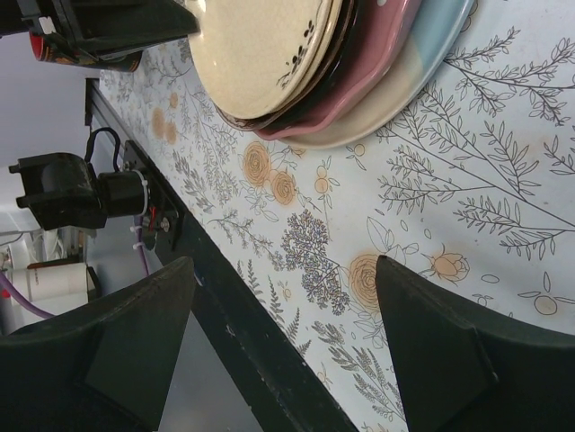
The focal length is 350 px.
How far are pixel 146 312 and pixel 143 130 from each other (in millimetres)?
459

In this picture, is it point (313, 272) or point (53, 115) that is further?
point (53, 115)

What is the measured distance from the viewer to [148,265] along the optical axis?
0.556m

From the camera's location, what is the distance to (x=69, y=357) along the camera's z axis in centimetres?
6.5

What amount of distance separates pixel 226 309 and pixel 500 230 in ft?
0.952

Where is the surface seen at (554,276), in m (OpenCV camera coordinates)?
(0.123, 0.026, 0.161)

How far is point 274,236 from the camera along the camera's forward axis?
309 mm

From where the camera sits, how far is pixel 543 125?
0.157 metres

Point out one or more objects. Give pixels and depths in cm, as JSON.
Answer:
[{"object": "cream-and-light-blue plate", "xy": [431, 46], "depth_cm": 17.8}]

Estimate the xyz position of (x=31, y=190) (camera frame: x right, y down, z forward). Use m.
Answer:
(-0.281, -0.032, 0.383)

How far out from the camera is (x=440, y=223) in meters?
0.198

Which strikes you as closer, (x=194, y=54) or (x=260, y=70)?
(x=260, y=70)

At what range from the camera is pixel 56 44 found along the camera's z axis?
0.753 feet

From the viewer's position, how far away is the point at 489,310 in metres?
0.089

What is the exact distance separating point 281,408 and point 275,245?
0.159 metres

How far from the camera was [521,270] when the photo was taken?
17.0 cm

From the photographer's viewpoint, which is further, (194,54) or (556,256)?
(194,54)

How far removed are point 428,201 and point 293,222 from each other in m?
0.116
